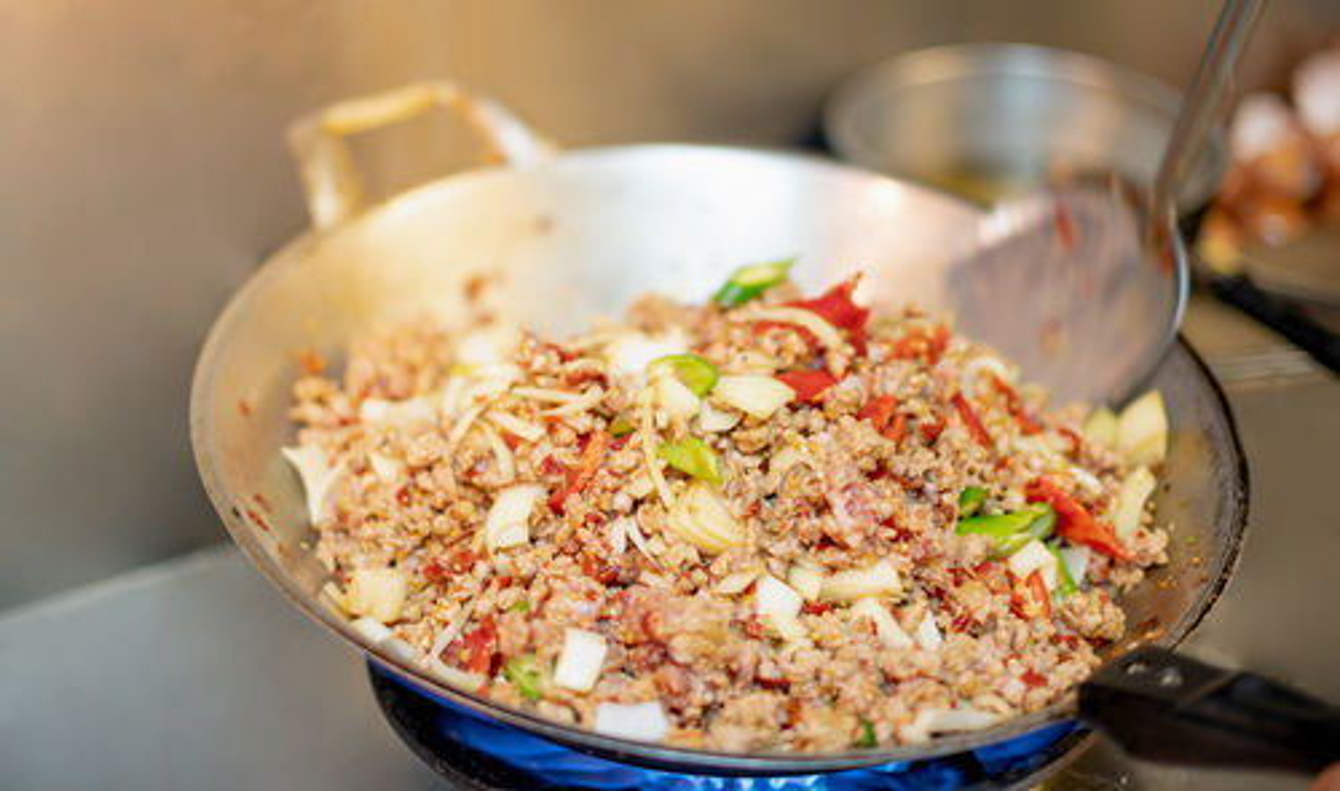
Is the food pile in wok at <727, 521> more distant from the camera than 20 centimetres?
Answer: Yes
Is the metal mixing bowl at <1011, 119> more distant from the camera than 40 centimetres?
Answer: Yes
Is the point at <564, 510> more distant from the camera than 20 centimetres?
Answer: Yes
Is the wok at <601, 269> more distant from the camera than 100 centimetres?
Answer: No
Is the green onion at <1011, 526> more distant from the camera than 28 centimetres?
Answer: Yes
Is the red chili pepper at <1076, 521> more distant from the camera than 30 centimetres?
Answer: Yes
